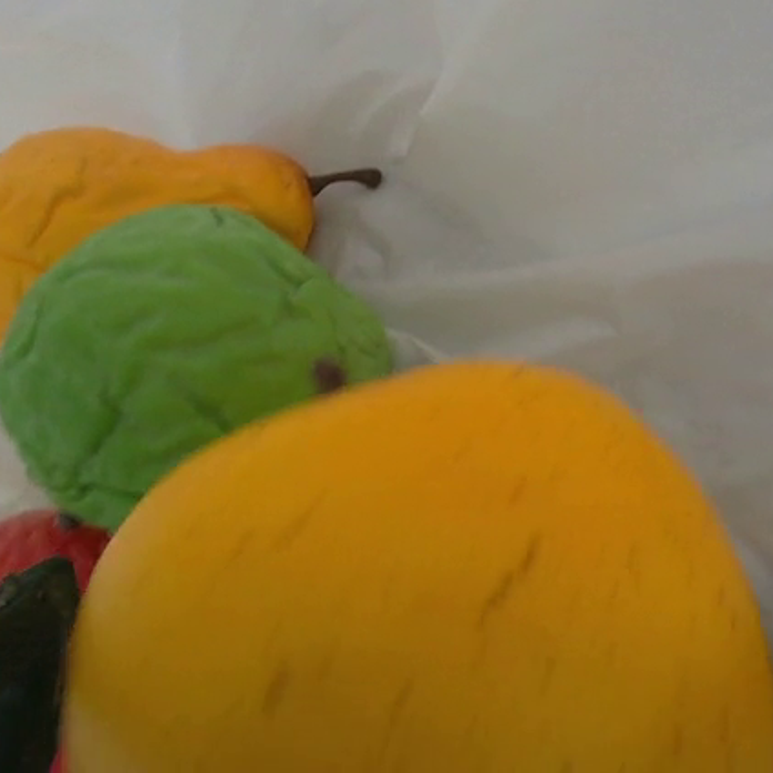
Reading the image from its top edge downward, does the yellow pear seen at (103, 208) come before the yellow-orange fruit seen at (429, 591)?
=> Yes.
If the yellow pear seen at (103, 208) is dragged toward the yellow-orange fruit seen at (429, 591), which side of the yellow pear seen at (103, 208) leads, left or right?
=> Right.
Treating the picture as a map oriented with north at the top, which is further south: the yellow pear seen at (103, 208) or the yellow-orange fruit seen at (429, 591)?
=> The yellow-orange fruit.
